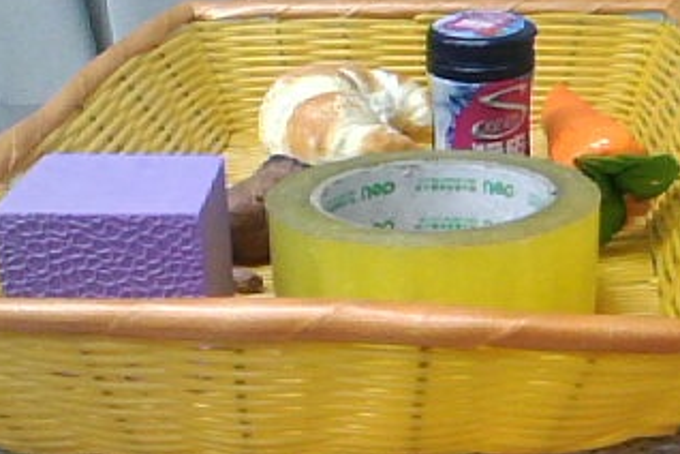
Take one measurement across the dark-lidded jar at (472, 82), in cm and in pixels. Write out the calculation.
Actual size: about 4.3 cm
Endpoints: (433, 82), (531, 82)
Size in the image = 531 - 433 = 98 px
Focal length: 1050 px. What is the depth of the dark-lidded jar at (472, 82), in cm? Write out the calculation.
Depth = focal length * actual size / size in the image = 1050 * 4.3 / 98 = 46.1 cm
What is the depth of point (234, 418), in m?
0.281
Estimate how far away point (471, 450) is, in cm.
29.8
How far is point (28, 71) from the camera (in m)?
0.760
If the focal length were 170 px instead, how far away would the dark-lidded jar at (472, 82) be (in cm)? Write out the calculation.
Depth = focal length * actual size / size in the image = 170 * 4.3 / 98 = 7.5 cm
